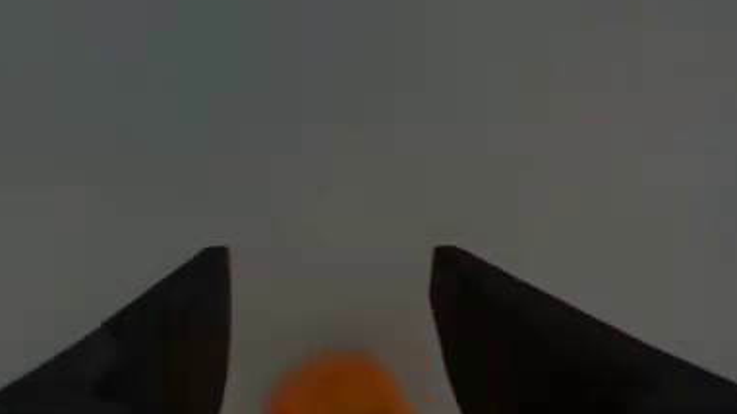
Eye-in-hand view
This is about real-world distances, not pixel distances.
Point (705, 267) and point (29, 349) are 19.4 centimeters apart.
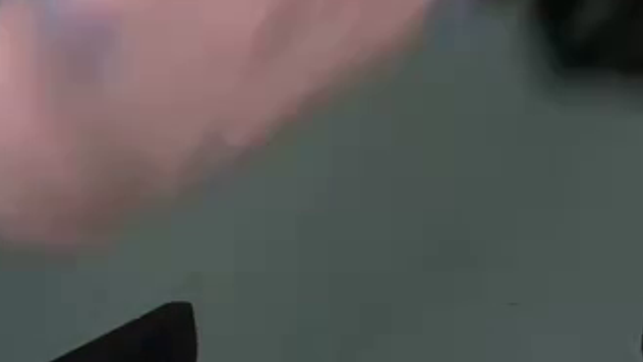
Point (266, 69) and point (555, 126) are 20.2 centimeters apart.
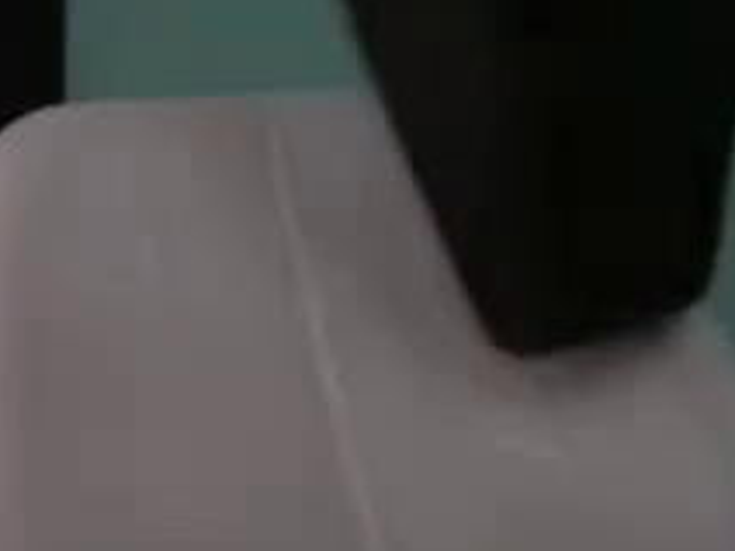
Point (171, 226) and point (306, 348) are 1.2 centimeters apart.
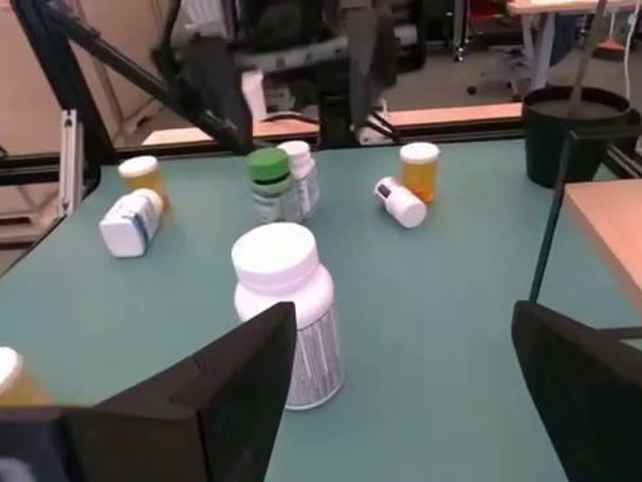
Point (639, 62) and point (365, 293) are 400.5 centimeters apart.
